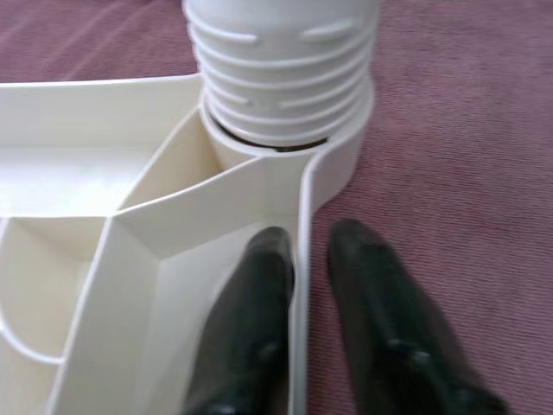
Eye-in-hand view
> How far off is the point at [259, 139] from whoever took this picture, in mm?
111 mm
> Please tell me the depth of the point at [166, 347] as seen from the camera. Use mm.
127 mm
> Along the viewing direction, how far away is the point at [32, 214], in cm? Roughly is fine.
12 cm
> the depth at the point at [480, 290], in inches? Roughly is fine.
5 in
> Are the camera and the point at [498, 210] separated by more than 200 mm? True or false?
False
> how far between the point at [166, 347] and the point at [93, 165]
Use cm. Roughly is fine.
11 cm
